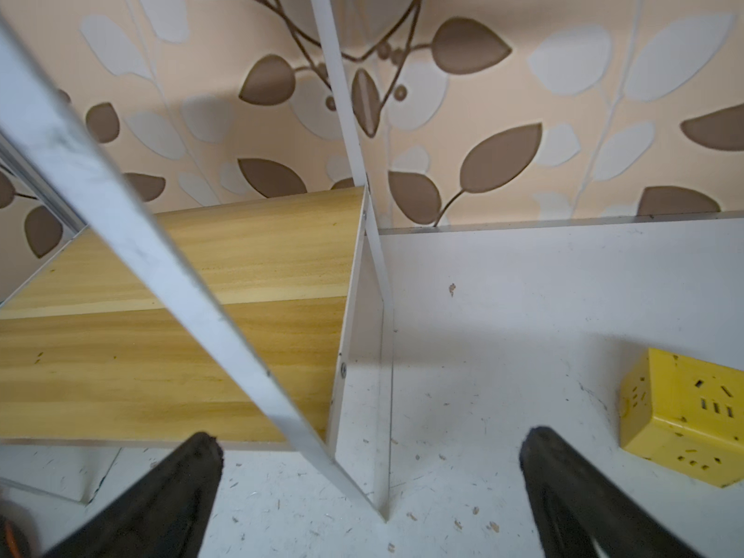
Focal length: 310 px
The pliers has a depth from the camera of 11 inches.
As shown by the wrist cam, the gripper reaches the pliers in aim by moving down.
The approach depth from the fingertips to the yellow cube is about 4 inches.
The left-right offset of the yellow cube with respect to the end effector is 9 inches right.
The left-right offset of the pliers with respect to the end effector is 12 inches left.
